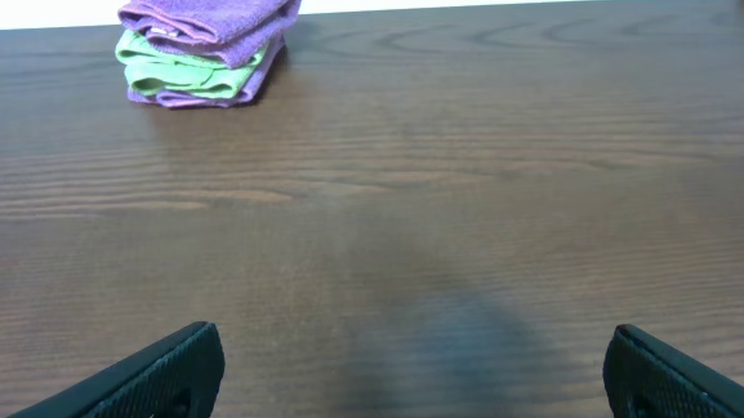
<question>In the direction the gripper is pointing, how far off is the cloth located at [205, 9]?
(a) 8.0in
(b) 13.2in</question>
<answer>(b) 13.2in</answer>
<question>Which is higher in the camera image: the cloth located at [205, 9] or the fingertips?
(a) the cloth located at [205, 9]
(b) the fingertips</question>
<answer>(a) the cloth located at [205, 9]</answer>
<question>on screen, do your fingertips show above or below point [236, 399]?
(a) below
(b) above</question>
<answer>(b) above</answer>
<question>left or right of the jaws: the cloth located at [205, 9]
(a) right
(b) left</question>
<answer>(b) left</answer>
